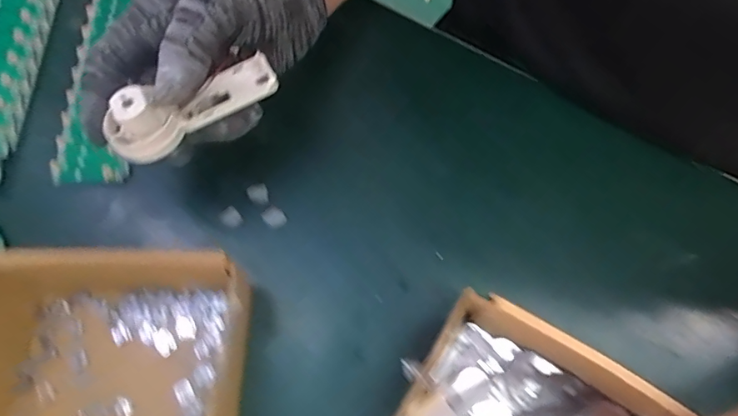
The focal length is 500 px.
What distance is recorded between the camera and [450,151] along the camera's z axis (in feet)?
1.248

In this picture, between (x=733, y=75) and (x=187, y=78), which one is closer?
(x=187, y=78)

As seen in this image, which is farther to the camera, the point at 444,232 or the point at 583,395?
the point at 444,232

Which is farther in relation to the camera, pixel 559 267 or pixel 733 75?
pixel 559 267

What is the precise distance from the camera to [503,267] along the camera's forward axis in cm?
37.5

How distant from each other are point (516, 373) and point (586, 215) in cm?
15.3

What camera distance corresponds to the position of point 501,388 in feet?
0.901

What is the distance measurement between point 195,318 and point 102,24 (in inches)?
9.51

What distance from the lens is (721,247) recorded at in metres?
0.339

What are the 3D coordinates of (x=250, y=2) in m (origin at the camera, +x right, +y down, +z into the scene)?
(-0.064, -0.111, 0.270)

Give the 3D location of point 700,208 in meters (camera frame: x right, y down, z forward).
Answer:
(0.231, 0.001, 0.346)

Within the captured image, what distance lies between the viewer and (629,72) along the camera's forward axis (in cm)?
31.0

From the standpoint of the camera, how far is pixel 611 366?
0.808 ft

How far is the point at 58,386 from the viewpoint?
0.944 feet

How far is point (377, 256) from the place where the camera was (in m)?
0.364

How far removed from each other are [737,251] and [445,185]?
20.2cm

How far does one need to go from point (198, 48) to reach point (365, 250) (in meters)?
0.177

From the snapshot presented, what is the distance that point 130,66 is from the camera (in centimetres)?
28.3

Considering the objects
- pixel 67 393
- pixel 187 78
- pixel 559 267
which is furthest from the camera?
pixel 559 267

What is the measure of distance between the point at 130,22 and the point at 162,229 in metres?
0.130

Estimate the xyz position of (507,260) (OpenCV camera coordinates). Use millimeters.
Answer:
(105, 40, 376)

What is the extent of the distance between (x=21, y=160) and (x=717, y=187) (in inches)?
18.91

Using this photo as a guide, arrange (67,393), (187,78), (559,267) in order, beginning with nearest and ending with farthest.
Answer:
1. (187,78)
2. (67,393)
3. (559,267)
